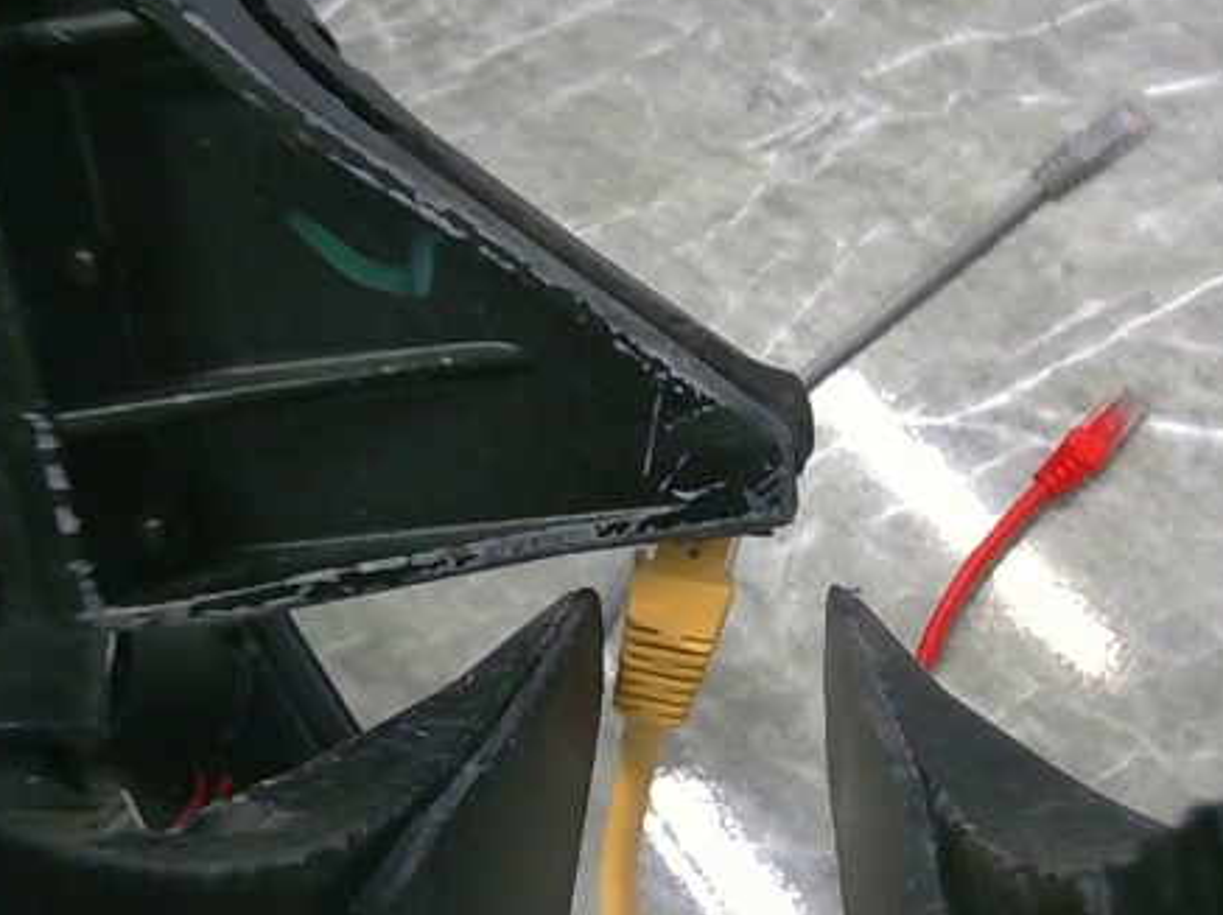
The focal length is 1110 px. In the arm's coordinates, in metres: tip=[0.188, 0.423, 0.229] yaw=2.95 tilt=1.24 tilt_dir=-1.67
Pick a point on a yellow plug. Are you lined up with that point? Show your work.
Yellow plug: pixel (684, 589)
Where the gripper would land if lowered straight down: (706, 623)
Error right in the picture ≈ 0.001 m
Error up in the picture ≈ 0.002 m
Picture right, in the arm's axes = (cos(yaw), sin(yaw)) = (cos(2.95), sin(2.95)) = (-0.982, 0.190)
Picture up, in the arm's axes = (-sin(yaw), cos(yaw)) = (-0.190, -0.982)
Move = error right * picture right + error up * picture up = 0.001 * (-0.982, 0.190) + 0.002 * (-0.190, -0.982) = (-0.001, -0.002) m
New position = tip + move = (0.188, 0.423) + (-0.001, -0.002) = (0.187, 0.421) m
Distance to move = sqrt((-0.001)^2 + (-0.002)^2) = 0.002 m
Lined up (within 0.02 m)? 0.002 < 0.02, so yes
